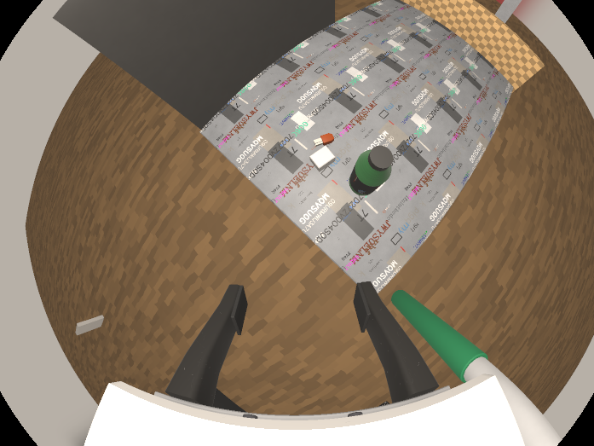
Looking at this photo, is the bottle at 371,170 farther from the camera than the plug at 324,140? Write 1 for yes and 0 for no. Answer: 0
Please report the distance between the lens and the block at 322,159. Report lengths in centimetres. Answer: 35.7 cm
What's the distance from my viewpoint to point 354,60 in centimetres? Answer: 38.2 cm
How far is the bottle at 371,170 located from point 354,60 in centimetres? Answer: 34.1 cm
From the camera, how far is point 310,259 in centimetres? Answer: 100.6 cm
What's nearer the camera in this picture, point 124,205 or point 308,187? Answer: point 308,187
Straight-line distance, point 458,283 to the block at 322,159 in centimetres? Answer: 109.3 cm
